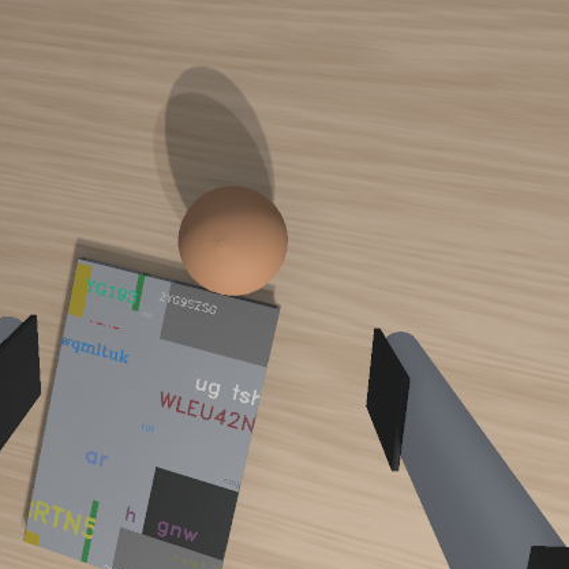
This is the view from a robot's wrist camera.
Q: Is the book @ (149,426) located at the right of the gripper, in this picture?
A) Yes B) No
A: B) No
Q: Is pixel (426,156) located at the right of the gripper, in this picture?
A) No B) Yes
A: B) Yes
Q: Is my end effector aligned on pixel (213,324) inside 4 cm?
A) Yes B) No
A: B) No
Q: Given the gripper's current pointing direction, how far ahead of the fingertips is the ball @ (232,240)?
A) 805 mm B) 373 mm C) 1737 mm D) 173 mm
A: D) 173 mm
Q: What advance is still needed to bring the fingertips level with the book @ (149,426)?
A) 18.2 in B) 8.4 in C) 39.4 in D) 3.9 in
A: B) 8.4 in
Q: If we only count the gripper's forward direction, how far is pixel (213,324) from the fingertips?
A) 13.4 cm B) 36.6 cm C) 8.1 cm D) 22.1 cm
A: D) 22.1 cm
